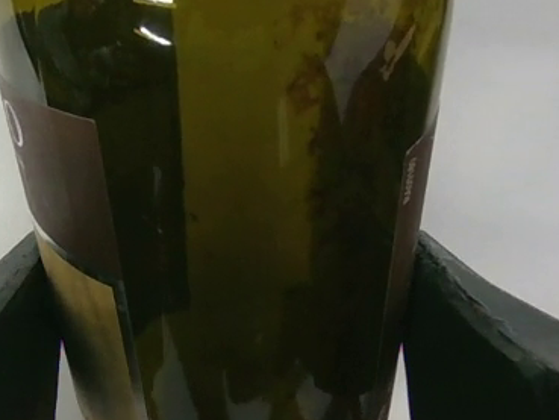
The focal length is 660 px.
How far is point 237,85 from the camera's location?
0.08 metres

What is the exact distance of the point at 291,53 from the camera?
8.0 centimetres

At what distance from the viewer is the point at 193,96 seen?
3.11 inches

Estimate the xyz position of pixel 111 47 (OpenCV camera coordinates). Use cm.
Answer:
(-2.0, -2.0, 7.7)

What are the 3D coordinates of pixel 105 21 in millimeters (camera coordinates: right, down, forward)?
(-21, -23, 76)

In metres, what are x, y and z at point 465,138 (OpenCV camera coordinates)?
(0.072, -0.028, 0.256)

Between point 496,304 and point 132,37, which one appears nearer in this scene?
point 132,37

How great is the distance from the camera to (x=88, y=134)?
3.27 inches

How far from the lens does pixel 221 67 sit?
0.08 metres

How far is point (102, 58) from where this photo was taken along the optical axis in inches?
3.07

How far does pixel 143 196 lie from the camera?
0.09 meters

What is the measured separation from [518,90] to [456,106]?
0.105ft

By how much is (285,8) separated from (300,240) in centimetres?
3.1

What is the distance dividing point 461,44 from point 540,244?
9.9 cm

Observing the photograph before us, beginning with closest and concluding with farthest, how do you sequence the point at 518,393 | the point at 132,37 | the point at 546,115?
the point at 518,393
the point at 132,37
the point at 546,115

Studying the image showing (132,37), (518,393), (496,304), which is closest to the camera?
(518,393)

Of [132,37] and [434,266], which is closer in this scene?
[132,37]

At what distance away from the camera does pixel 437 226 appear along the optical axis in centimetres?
26.0

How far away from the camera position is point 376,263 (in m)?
0.10

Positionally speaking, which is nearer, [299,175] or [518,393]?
[518,393]

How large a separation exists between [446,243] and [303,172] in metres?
0.19

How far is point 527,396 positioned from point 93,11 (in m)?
0.06
